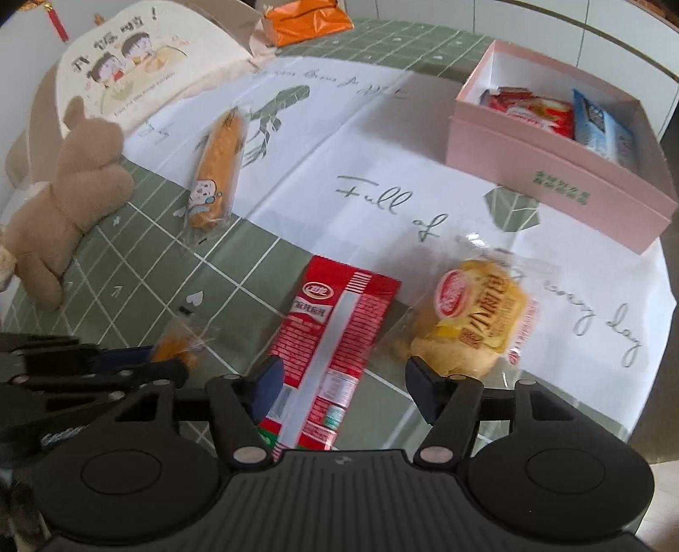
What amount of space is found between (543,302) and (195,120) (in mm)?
455

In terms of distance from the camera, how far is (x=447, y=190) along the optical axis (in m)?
0.236

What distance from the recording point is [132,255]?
263mm

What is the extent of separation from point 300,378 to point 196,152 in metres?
0.295

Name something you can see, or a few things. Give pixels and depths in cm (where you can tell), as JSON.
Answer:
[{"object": "white printed sheet", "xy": [382, 148], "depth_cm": 26.9}, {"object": "wrapped yellow bun", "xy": [475, 314], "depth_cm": 15.4}, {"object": "long bread stick pack", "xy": [218, 169], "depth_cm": 25.0}, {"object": "tan plush bear", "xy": [68, 191]}, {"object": "long red packet", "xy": [339, 322], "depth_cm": 18.9}, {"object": "cartoon-printed bag", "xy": [140, 63], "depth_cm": 33.8}]

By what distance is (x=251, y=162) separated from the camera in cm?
29.0

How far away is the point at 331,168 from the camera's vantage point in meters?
0.266

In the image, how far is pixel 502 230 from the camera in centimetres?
21.2

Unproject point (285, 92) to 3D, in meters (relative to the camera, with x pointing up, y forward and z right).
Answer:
(0.254, 0.353, -0.073)

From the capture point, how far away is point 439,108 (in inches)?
11.44

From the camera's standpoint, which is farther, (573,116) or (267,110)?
(267,110)

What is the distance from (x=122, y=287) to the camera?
9.73 inches

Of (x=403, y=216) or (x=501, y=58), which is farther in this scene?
(x=501, y=58)

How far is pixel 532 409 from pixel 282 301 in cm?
17.1

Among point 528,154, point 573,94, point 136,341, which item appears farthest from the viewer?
point 573,94

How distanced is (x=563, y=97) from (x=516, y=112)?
12.2cm

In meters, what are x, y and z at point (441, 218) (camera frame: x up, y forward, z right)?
(0.051, 0.224, 0.074)

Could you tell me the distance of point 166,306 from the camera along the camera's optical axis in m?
0.229
